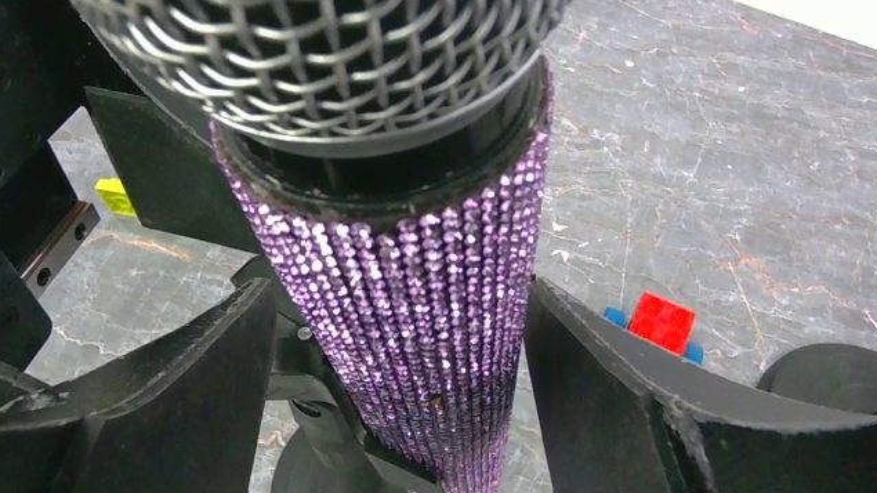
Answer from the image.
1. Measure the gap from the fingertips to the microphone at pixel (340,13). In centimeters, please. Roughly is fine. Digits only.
11
